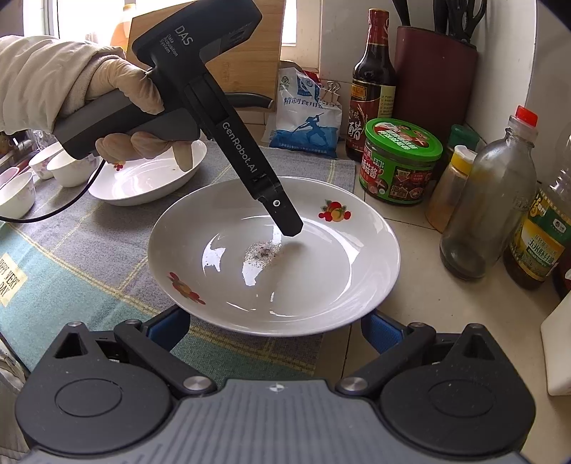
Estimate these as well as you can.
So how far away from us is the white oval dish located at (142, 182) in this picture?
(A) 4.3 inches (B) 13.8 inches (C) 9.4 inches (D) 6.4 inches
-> B
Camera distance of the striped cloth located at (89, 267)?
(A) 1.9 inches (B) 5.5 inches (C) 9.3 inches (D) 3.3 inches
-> C
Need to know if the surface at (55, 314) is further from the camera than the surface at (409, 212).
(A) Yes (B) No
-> B
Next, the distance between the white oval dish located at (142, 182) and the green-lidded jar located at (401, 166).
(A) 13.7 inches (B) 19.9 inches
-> A
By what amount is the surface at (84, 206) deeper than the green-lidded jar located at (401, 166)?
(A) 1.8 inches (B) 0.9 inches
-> A
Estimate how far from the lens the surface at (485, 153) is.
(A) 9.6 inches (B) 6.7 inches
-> B
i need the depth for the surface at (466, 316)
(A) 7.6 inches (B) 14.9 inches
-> A
